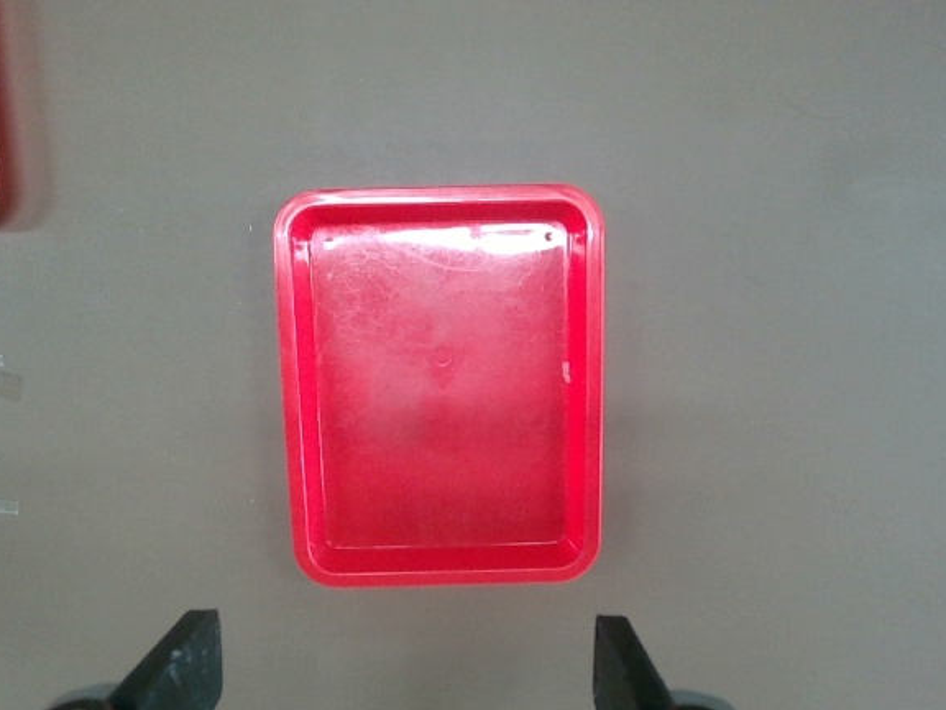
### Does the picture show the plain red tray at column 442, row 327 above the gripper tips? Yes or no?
Yes

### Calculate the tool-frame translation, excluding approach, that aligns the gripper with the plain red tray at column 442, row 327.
0.003 metres right; 0.074 metres up

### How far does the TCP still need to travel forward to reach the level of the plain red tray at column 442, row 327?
~0.394 metres

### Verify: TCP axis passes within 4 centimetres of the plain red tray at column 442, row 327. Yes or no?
No

